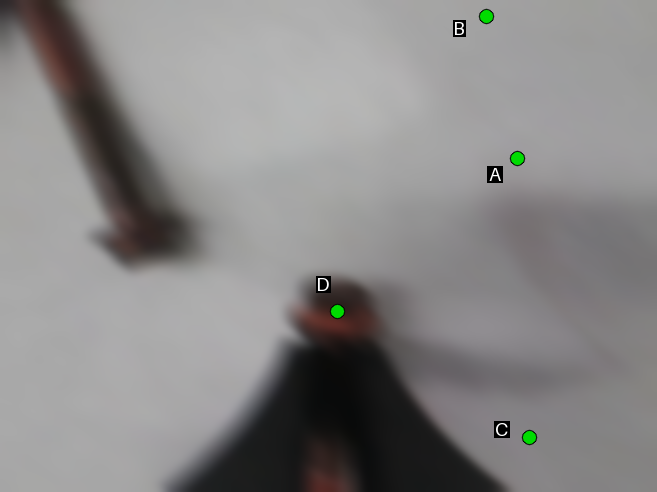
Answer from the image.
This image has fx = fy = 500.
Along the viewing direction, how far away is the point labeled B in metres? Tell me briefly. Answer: About 0.110 m.
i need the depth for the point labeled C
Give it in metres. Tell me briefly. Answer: Approximately 0.127 m.
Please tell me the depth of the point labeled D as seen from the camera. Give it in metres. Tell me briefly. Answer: Approximately 0.104 m.
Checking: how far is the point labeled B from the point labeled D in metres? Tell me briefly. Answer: The distance is about 0.072 m.
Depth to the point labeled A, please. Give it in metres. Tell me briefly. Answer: Close to 0.115 m.
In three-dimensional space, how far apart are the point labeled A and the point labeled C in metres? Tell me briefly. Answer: Close to 0.070 m.
